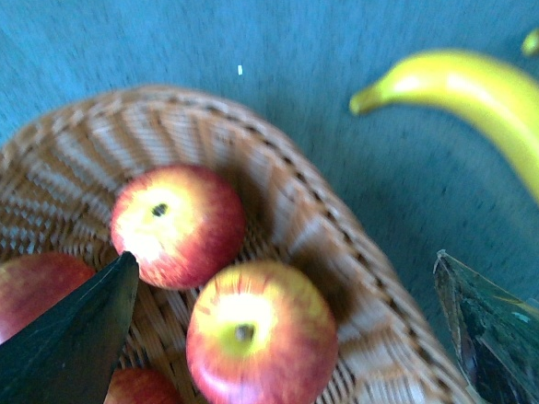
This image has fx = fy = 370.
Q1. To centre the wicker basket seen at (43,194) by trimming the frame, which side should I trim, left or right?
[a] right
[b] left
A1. [a]

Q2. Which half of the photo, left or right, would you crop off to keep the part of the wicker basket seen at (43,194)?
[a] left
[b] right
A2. [b]

